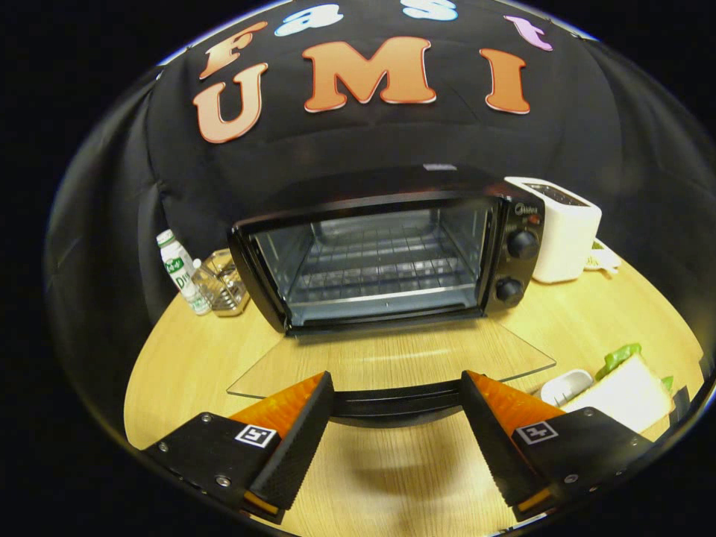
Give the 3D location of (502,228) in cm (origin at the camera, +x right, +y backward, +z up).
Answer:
(13.7, -20.4, 4.6)

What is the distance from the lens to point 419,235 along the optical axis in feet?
1.424

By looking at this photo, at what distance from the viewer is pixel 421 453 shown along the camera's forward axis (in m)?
0.159

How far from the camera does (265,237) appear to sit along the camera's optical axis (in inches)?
10.14

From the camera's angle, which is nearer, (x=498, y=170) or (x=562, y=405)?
(x=562, y=405)

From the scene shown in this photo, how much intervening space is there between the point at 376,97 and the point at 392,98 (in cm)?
4.1

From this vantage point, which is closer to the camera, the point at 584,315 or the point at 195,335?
the point at 584,315

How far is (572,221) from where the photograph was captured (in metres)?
0.243

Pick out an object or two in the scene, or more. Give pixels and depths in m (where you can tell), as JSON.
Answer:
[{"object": "small white bottle", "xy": [180, 280]}, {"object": "white slot toaster", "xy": [566, 227], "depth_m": 0.253}, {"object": "white plate", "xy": [566, 384], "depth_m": 0.146}, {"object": "clear glass container", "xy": [223, 284]}, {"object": "black toaster oven", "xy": [388, 247], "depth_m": 0.415}, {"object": "sandwich", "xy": [629, 388]}]

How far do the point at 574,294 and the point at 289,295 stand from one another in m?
0.456

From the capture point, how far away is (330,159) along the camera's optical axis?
0.589 metres

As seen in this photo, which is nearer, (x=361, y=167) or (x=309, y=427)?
(x=309, y=427)

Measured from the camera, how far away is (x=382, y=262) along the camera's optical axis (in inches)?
14.89

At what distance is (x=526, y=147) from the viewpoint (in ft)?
1.620

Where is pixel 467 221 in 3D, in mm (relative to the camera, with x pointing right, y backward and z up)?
(133, -276, 69)

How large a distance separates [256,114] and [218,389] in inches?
29.05

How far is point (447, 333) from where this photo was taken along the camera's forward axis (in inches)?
11.59

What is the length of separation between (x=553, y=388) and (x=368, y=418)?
7.16 inches
